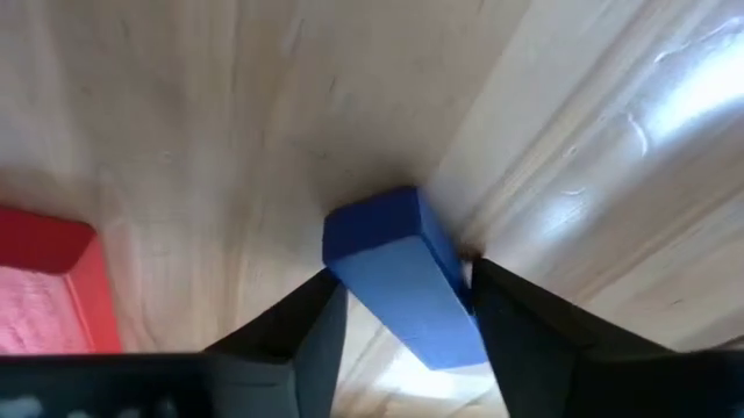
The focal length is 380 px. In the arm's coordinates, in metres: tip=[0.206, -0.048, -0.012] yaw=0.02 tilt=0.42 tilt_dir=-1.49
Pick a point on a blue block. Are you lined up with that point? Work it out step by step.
Blue block: at (406, 279)
Spot straight below the gripper: (415, 274)
Gap right in the picture ~ -0.005 m
Gap up in the picture ~ 0.012 m
Picture right, in the arm's axes = (cos(yaw), sin(yaw)) = (cos(0.02), sin(0.02)) = (1.000, 0.020)
Picture up, in the arm's axes = (-sin(yaw), cos(yaw)) = (-0.020, 1.000)
Move = gap right * picture right + gap up * picture up = -0.005 * (1.000, 0.020) + 0.012 * (-0.020, 1.000) = (-0.005, 0.012) m
Goal = tip + move = (0.206, -0.048) + (-0.005, 0.012) = (0.201, -0.036) m
Distance to move = sqrt((-0.005)**2 + 0.012**2) = 0.013 m
Lined up (within 0.02 m)? 0.013 < 0.02, so yes
